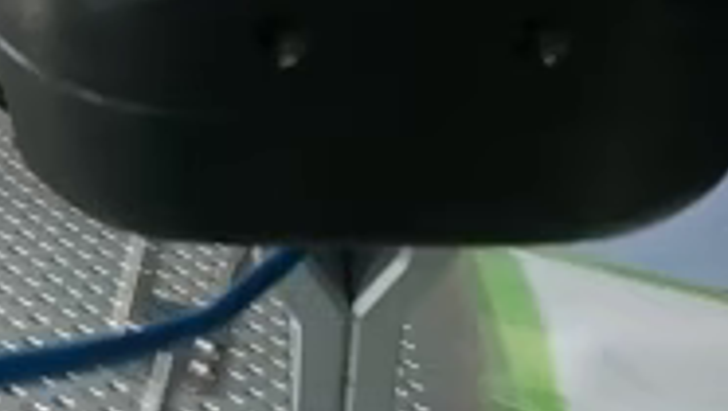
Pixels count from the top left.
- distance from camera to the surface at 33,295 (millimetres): 539
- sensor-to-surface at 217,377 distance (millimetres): 524
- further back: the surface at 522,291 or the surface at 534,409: surface at 522,291
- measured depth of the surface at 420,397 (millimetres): 564
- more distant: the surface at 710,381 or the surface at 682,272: surface at 682,272
